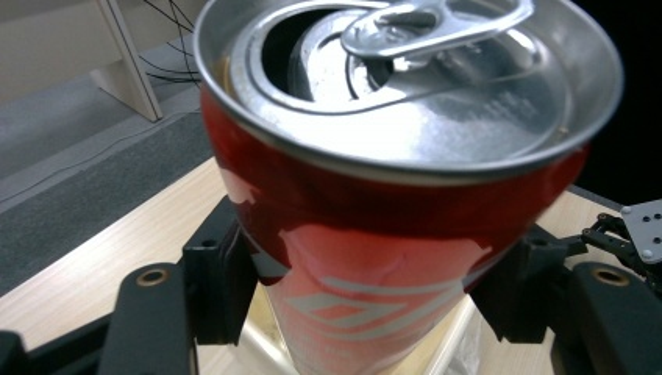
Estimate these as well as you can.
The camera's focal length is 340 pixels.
Operator: How far does the camera sit from the can at pixel x=367, y=264 (cm)?
Robot: 5.9 centimetres, roughly.
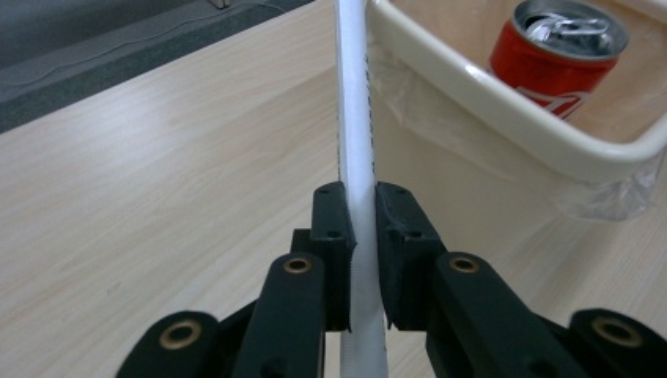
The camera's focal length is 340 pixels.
Operator: How far does the camera sit from the cream bin at pixel x=505, y=118 (cm)?
Robot: 14.8 centimetres, roughly.
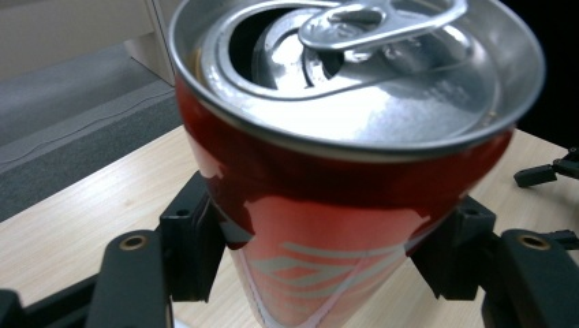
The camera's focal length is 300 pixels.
Operator: How far does the camera sit from the surface at x=144, y=43 (cm)?
Robot: 171.7 centimetres, roughly.
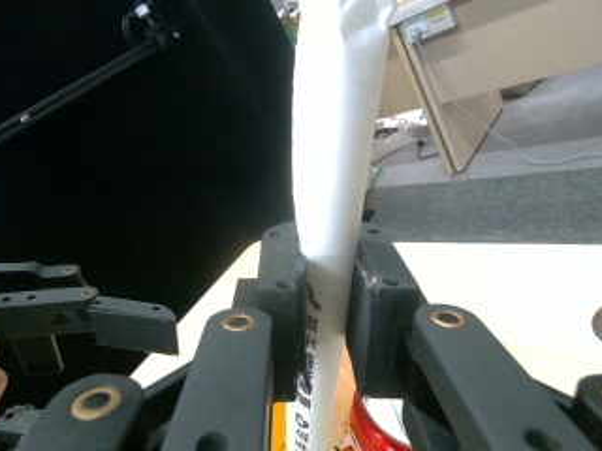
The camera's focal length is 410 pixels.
Operator: How far does the camera sit from the red can at pixel x=375, y=425 (cm)?
Robot: 17.5 centimetres, roughly.
